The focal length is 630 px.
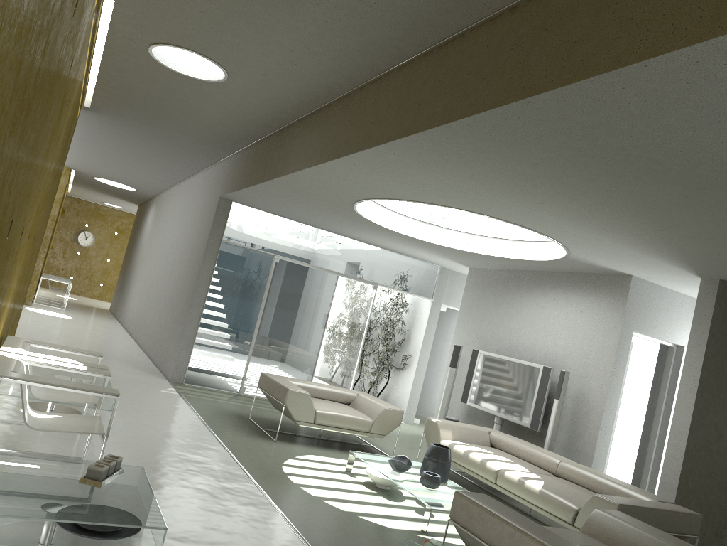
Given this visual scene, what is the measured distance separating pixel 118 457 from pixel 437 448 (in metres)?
3.09

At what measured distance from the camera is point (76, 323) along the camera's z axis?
1309 cm

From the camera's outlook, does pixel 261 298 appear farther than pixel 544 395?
Yes

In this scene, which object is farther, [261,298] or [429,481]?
[261,298]

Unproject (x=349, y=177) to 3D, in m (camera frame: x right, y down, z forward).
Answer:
(-0.13, -0.88, 5.80)

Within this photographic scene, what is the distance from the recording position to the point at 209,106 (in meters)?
6.81

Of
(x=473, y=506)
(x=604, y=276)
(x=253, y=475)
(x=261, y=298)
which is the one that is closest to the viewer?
(x=473, y=506)

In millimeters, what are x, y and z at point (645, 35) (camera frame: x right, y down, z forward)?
(1133, -950, 2527)

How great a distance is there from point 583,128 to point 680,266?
11.3 ft

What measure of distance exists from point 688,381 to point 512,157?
11.8 feet

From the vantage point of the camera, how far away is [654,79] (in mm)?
2631

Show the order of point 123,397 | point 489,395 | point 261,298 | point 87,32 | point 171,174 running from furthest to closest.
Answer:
point 171,174
point 261,298
point 489,395
point 123,397
point 87,32

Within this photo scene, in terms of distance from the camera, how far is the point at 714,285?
624 cm

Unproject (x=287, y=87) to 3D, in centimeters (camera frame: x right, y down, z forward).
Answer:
(-67, -165, 560)

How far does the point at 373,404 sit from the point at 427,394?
3.66 meters

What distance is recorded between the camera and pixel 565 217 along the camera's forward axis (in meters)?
5.31

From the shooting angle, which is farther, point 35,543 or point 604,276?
point 604,276

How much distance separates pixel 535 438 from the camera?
7810 millimetres

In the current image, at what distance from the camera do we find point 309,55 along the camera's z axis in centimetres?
478

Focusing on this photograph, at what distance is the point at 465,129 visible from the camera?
3.79m

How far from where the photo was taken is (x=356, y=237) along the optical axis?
978cm

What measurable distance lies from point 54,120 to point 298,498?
318cm

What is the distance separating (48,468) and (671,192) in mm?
3970
